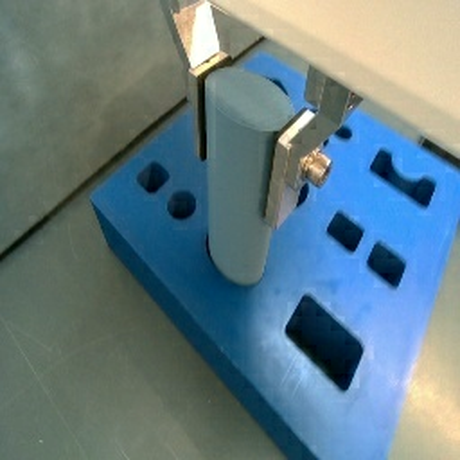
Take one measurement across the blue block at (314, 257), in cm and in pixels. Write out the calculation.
Physical size ≈ 24.4 cm
Opposite edges: (201, 355), (433, 157)
Size in the image = √((433 - 201)² + (355 - 157)²) = 305 px
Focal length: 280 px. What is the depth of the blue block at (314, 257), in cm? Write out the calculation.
Distance from the camera = focal length × physical size / size in the image = 280 × 24.4 / 305 = 22.4 cm
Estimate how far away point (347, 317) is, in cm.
18.1
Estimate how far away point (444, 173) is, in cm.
24.6
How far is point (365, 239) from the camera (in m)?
0.209
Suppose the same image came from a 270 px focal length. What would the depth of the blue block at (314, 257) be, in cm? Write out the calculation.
Distance from the camera = focal length × physical size / size in the image = 270 × 24.4 / 305 = 21.6 cm
